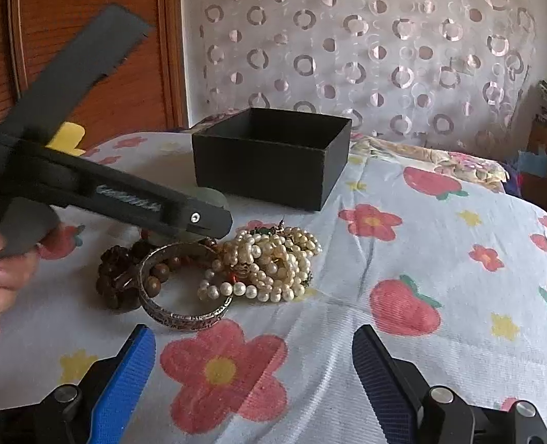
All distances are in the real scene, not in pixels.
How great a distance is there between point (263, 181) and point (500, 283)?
0.218 meters

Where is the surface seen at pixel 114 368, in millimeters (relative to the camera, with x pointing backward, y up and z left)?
(-78, -43, 47)

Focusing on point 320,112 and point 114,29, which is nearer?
point 114,29

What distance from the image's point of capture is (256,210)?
280 mm

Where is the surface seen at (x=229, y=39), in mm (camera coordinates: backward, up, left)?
(-1968, 1298, 285)

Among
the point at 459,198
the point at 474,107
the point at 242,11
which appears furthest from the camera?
the point at 242,11

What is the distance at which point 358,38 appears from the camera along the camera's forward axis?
1.725 m

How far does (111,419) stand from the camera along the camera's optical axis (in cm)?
6.4

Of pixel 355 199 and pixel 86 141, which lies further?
pixel 86 141

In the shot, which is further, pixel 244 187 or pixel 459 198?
pixel 459 198

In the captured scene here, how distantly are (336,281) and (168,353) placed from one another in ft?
0.374

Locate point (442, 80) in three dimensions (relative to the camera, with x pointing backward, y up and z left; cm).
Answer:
(-166.9, 90.6, -107.0)

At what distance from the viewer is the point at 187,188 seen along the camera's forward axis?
0.312 meters

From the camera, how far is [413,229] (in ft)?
0.845

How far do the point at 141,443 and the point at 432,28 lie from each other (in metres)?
2.188

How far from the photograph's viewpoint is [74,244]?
23.3 centimetres

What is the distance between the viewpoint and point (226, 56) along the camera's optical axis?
2.045 meters

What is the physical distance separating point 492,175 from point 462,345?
1175 mm

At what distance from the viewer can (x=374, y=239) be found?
0.246 meters

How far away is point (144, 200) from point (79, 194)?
0.029 meters

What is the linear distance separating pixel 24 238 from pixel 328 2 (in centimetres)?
213.1

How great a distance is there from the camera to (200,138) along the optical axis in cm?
28.1

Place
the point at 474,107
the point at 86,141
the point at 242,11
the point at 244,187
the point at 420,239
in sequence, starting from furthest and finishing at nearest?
1. the point at 242,11
2. the point at 474,107
3. the point at 86,141
4. the point at 244,187
5. the point at 420,239
